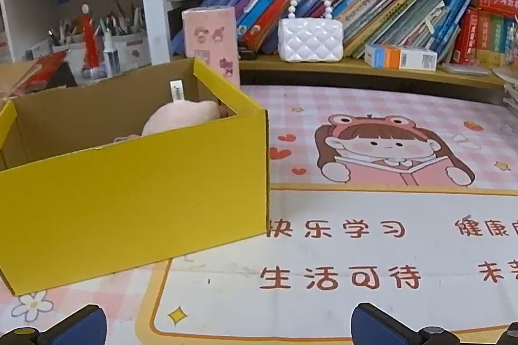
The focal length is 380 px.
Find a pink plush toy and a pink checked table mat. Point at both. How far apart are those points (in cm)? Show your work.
Pink plush toy: at (178, 116), depth: about 33.2 cm
Pink checked table mat: at (383, 251), depth: about 31.6 cm
Gap in the image plane: about 21.7 cm
Depth gap = 33.2 - 31.6 = 1.6 cm
Straight-line distance = sqrt(gap in the image plane^2 + depth gap^2) = sqrt(21.7^2 + 1.6^2) = 21.8 cm
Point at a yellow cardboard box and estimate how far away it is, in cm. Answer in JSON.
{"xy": [127, 195], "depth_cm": 27.4}
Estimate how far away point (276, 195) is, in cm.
39.5
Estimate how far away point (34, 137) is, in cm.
41.4
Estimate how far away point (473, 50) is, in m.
0.686
